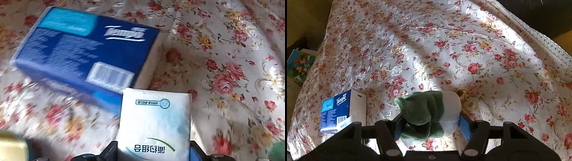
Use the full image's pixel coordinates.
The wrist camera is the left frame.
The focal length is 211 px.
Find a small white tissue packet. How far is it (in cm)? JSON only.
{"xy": [153, 144], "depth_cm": 13.4}
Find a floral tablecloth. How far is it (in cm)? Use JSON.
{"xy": [237, 11], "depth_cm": 30.9}
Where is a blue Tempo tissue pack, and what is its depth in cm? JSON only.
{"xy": [89, 56], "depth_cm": 19.6}
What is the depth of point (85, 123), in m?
0.23
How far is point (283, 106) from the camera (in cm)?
21.9
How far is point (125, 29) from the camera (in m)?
0.21
